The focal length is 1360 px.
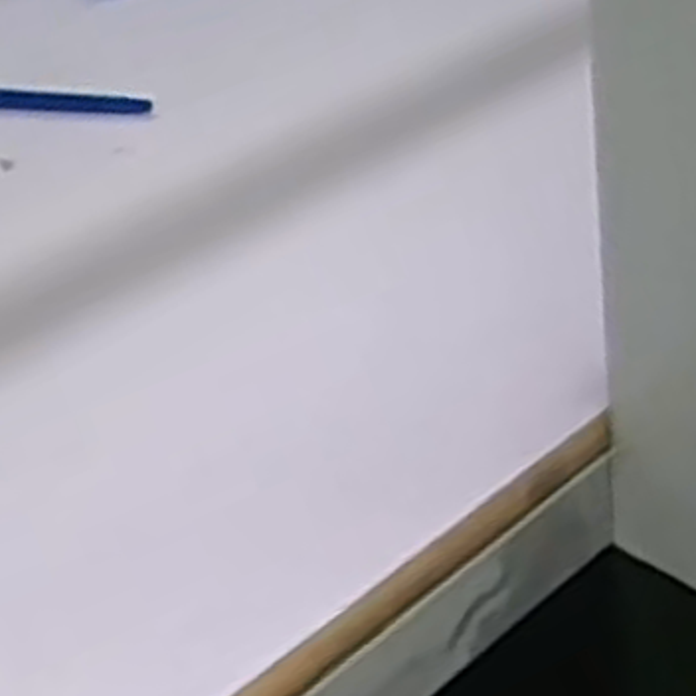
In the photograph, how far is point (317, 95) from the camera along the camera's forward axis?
2.232 ft

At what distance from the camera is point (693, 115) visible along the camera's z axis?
0.353 metres

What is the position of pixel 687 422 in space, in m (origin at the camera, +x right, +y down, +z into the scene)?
(0.105, 0.023, 0.415)

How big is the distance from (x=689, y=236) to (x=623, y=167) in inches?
1.08

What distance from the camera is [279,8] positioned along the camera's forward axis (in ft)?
2.597

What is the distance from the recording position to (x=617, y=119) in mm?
376

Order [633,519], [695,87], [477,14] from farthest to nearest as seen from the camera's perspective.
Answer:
[477,14], [633,519], [695,87]

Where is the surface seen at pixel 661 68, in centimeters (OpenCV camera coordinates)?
(8.3, -7.4, 35.3)

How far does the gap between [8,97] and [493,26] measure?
0.892 ft

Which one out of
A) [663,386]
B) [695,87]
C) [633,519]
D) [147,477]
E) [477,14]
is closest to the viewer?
[695,87]

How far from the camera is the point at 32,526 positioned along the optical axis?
0.507 m

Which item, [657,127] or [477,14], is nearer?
[657,127]

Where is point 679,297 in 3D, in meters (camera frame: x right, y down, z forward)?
(0.097, -0.015, 0.392)

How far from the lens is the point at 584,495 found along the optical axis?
0.464 meters

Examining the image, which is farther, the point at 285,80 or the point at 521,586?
the point at 285,80

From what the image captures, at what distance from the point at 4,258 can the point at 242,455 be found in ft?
0.579

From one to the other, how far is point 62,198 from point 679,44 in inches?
14.86

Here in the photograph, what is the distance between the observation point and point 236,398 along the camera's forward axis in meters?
0.532

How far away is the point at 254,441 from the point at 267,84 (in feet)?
0.845

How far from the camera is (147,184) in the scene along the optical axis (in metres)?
0.647

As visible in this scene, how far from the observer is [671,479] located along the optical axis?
0.435 m

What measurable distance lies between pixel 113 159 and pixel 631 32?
0.375 meters

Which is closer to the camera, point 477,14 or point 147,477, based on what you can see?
point 147,477
